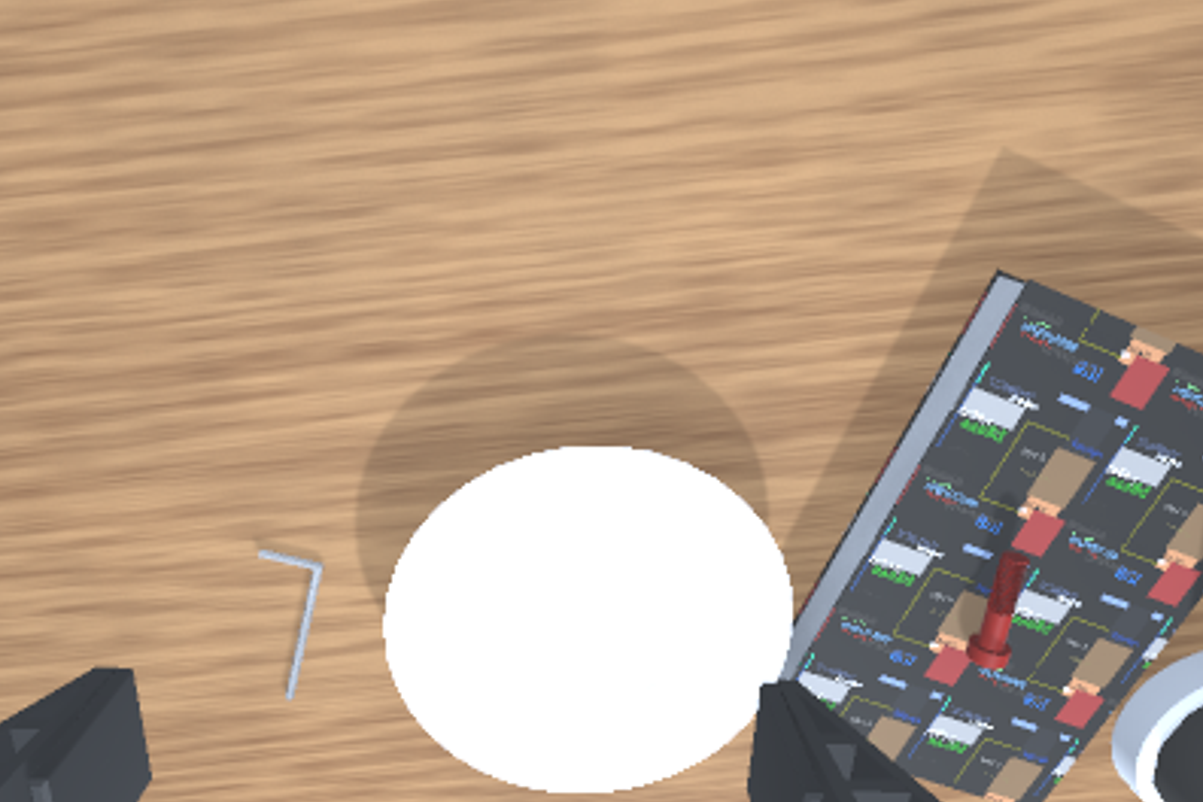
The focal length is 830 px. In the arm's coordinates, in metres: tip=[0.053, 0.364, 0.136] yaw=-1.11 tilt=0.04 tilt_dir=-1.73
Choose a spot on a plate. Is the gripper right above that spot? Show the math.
Plate: at (587, 618)
Spot straight below the gripper: (495, 312)
Offset right in the image: about 0.039 m
Offset up in the image: about -0.130 m
Image right, in the arm's axes = (cos(yaw), sin(yaw)) = (cos(-1.11), sin(-1.11)) = (0.445, -0.896)
Image up, in the arm's axes = (-sin(yaw), cos(yaw)) = (0.896, 0.445)
Move = offset right * image right + offset up * image up = 0.039 * (0.445, -0.896) + (-0.130) * (0.896, 0.445) = (-0.099, -0.093) m
Target = tip + move = (0.053, 0.364) + (-0.099, -0.093) = (-0.046, 0.271) m
Length of the move = sqrt((-0.099)^2 + (-0.093)^2) = 0.136 m
Lined up (within 0.02 m)? 0.136 >= 0.02, so no
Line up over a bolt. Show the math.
Bolt: at (997, 615)
Spot straight below the gripper: (495, 312)
Offset right in the image: about 0.197 m
Offset up in the image: about -0.110 m
Image right, in the arm's axes = (cos(yaw), sin(yaw)) = (cos(-1.11), sin(-1.11)) = (0.445, -0.896)
Image up, in the arm's axes = (-sin(yaw), cos(yaw)) = (0.896, 0.445)
Move = offset right * image right + offset up * image up = 0.197 * (0.445, -0.896) + (-0.110) * (0.896, 0.445) = (-0.011, -0.225) m
Target = tip + move = (0.053, 0.364) + (-0.011, -0.225) = (0.042, 0.139) m
Length of the move = sqrt((-0.011)^2 + (-0.225)^2) = 0.225 m
Already lined up (within 0.02 m)? 0.225 >= 0.02, so no
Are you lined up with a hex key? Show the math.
Hex key: at (308, 612)
Spot straight below the gripper: (495, 312)
Offset right in the image: about -0.079 m
Offset up in the image: about -0.128 m
Image right, in the arm's axes = (cos(yaw), sin(yaw)) = (cos(-1.11), sin(-1.11)) = (0.445, -0.896)
Image up, in the arm's axes = (-sin(yaw), cos(yaw)) = (0.896, 0.445)
Move = offset right * image right + offset up * image up = -0.079 * (0.445, -0.896) + (-0.128) * (0.896, 0.445) = (-0.150, 0.014) m
Target = tip + move = (0.053, 0.364) + (-0.150, 0.014) = (-0.097, 0.378) m
Length of the move = sqrt((-0.150)^2 + 0.014^2) = 0.151 m
Lined up (within 0.02 m)? 0.151 >= 0.02, so no
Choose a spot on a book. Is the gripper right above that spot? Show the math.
Book: at (1061, 487)
Spot straight below the gripper: (495, 312)
Offset right in the image: about 0.217 m
Offset up in the image: about -0.060 m
Image right, in the arm's axes = (cos(yaw), sin(yaw)) = (cos(-1.11), sin(-1.11)) = (0.445, -0.896)
Image up, in the arm's axes = (-sin(yaw), cos(yaw)) = (0.896, 0.445)
Move = offset right * image right + offset up * image up = 0.217 * (0.445, -0.896) + (-0.060) * (0.896, 0.445) = (0.043, -0.221) m
Target = tip + move = (0.053, 0.364) + (0.043, -0.221) = (0.096, 0.143) m
Length of the move = sqrt(0.043^2 + (-0.221)^2) = 0.225 m
Lined up (within 0.02 m)? 0.225 >= 0.02, so no
